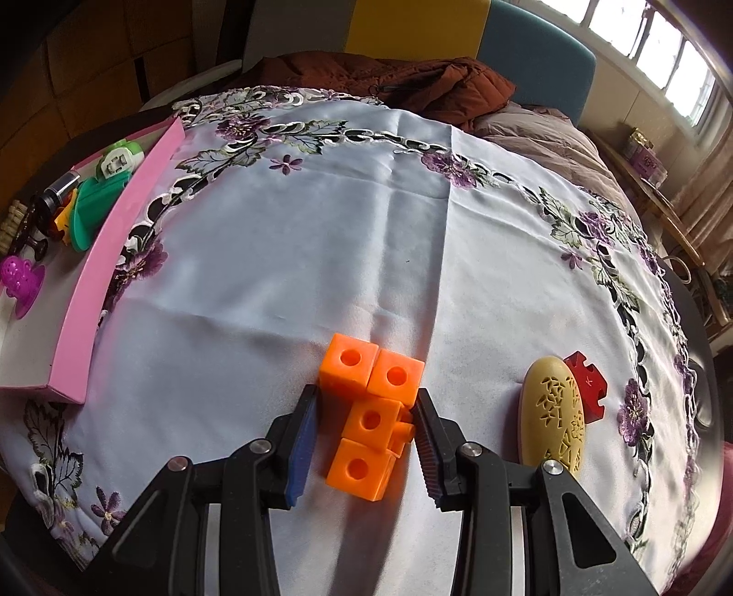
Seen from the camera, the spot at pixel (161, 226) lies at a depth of sixteen centimetres.
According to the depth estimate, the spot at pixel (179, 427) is ten centimetres from the camera.
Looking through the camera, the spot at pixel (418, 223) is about nineteen centimetres away.
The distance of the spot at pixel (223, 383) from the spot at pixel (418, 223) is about sixteen centimetres.
